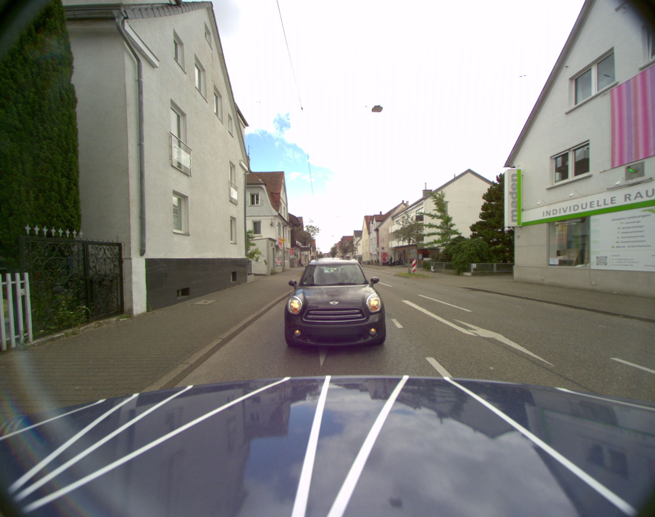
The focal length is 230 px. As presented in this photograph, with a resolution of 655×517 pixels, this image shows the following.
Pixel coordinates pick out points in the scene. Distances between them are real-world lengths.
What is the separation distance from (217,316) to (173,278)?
2228 millimetres

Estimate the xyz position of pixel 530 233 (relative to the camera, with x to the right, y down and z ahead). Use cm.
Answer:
(1055, -144, 1204)

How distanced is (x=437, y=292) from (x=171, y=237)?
36.2 ft

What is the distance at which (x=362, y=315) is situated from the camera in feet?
12.0

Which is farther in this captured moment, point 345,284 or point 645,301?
point 645,301

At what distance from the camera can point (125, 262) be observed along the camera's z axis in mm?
5693

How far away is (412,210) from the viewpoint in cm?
3521

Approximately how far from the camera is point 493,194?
1797cm

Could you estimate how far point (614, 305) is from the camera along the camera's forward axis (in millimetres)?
7321

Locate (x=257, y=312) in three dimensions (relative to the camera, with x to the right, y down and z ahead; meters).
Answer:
(-2.18, 1.58, 7.02)

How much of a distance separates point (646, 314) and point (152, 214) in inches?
549

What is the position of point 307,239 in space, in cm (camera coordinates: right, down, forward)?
(-212, -214, 2294)

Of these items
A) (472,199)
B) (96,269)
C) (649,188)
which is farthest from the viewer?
(472,199)

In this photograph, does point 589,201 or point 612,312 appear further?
point 589,201

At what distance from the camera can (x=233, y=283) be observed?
1270 centimetres

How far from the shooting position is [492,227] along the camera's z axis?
18100mm

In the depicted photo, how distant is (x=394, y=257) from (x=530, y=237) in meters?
32.4

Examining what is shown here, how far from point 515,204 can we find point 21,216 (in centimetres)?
1776

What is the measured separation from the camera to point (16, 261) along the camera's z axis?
4083 mm

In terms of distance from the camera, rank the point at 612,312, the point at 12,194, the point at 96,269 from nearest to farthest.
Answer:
the point at 12,194, the point at 96,269, the point at 612,312

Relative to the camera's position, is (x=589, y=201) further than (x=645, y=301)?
Yes

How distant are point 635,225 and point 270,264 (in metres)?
20.7

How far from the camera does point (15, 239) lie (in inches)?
161
